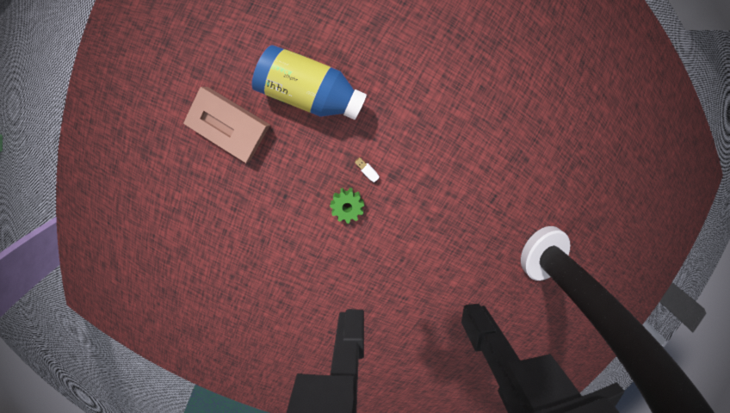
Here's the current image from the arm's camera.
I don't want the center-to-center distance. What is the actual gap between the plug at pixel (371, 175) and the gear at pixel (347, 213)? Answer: Around 2.2 cm
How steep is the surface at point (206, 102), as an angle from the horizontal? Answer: Around 0 degrees
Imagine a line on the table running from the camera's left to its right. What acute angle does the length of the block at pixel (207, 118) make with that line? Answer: Around 34 degrees
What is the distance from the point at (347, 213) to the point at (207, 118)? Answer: Around 20.5 cm
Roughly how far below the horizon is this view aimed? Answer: Around 69 degrees
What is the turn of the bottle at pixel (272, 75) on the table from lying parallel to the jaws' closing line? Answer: Around 25 degrees
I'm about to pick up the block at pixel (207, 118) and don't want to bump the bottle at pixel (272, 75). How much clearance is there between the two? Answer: Around 2.9 cm
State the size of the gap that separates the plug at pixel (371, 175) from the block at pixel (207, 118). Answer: Around 10.9 cm
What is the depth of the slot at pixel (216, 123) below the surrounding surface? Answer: Around 0.6 cm
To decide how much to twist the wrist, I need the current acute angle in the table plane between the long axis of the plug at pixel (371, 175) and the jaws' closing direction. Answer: Around 47 degrees
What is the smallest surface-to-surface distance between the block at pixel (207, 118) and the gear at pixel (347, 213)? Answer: Around 10.9 cm
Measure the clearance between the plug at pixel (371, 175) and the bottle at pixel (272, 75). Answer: Around 4.8 cm
